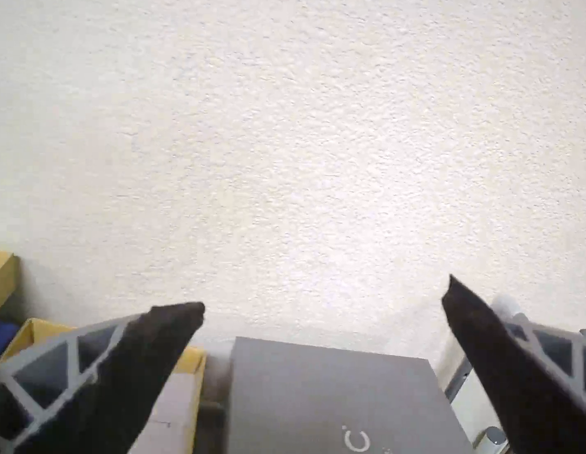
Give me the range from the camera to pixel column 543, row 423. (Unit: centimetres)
I'd say 6.9 centimetres.
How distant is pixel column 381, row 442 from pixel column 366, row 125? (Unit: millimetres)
approx 235 millimetres
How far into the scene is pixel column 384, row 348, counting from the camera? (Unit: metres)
Roughly 0.425 metres from the viewpoint.
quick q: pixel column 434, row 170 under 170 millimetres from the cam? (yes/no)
no
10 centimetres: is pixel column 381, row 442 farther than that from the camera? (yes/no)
yes
